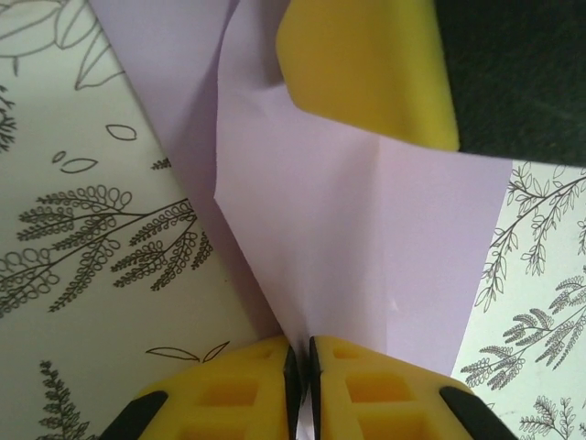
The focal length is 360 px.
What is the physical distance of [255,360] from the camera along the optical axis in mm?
75

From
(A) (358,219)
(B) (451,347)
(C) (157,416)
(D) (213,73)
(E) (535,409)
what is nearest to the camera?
(C) (157,416)

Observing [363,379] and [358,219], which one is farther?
[358,219]

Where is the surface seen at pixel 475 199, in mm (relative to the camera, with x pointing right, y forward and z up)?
(58, 114, 7)

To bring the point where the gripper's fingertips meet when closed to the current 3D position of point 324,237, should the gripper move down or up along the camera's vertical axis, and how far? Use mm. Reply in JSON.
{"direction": "up", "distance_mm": 30}

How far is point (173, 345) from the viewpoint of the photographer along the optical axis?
81mm

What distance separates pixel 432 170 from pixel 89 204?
8.9cm

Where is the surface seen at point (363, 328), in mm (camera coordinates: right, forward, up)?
(19, 102, -31)

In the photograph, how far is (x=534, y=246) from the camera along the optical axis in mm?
130

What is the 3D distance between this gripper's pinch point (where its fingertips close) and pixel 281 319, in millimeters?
12

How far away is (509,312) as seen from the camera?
0.424 feet

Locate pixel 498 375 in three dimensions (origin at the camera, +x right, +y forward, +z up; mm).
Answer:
(75, 132, -58)

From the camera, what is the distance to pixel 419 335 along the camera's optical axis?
112mm

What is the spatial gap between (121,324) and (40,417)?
0.02 metres

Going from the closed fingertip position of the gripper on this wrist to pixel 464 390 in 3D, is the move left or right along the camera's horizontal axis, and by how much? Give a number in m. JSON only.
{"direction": "right", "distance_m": 0.028}

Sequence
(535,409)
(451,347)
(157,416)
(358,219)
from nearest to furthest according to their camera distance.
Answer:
(157,416), (358,219), (451,347), (535,409)

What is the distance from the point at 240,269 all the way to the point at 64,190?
40 millimetres

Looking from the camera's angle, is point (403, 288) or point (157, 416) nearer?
point (157, 416)

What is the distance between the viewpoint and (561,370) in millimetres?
149

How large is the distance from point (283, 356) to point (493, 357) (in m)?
0.09

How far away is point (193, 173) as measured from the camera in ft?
0.25

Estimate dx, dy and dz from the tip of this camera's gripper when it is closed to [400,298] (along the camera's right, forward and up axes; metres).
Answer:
(0.029, 0.013, 0.011)

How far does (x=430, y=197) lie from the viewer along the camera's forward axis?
0.348 feet

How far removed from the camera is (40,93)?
2.54 inches

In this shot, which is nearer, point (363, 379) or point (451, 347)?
point (363, 379)

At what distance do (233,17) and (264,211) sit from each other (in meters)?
0.04

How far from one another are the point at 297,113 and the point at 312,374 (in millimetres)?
60
